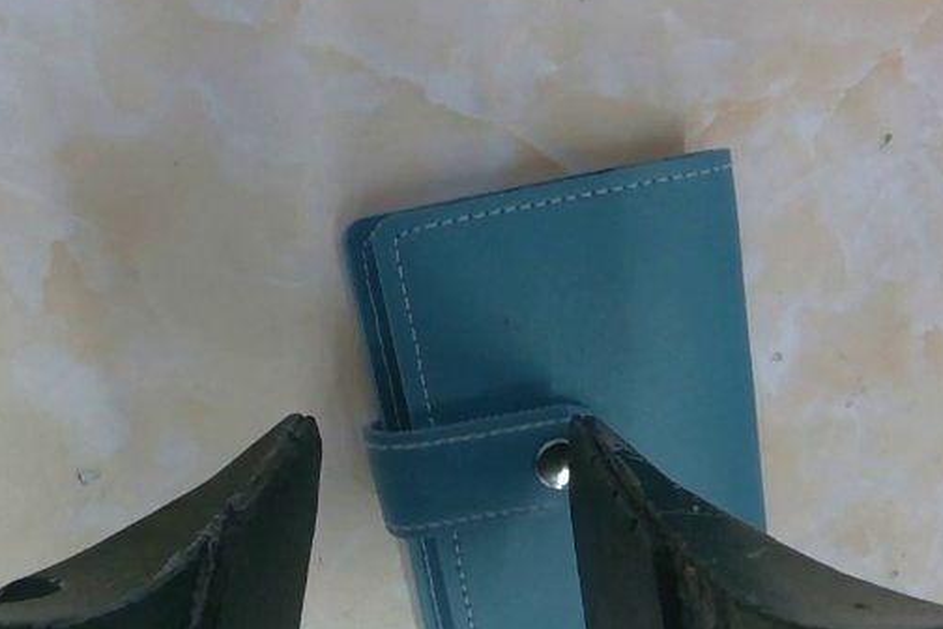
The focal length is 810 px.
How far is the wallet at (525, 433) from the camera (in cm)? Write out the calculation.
True span ≈ 8.0 cm
Edge pixels: (368, 449), (755, 410)
Apparent span = √((755 - 368)² + (449 - 410)²) = 389 px
Distance from the camera = focal length × true span / apparent span = 810 × 8.0 / 389 = 16.7 cm
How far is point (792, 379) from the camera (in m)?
0.19
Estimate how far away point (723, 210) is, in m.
0.16
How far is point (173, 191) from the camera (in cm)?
15.3
